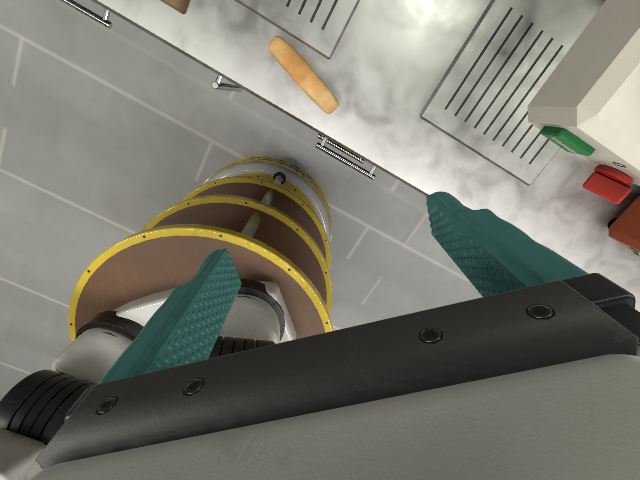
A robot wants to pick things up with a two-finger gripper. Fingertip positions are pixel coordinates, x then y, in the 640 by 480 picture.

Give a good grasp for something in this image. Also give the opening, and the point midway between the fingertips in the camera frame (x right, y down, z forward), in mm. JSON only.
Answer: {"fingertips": [[292, 90], [317, 62]], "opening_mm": 58, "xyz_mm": [-25, -263, 540]}

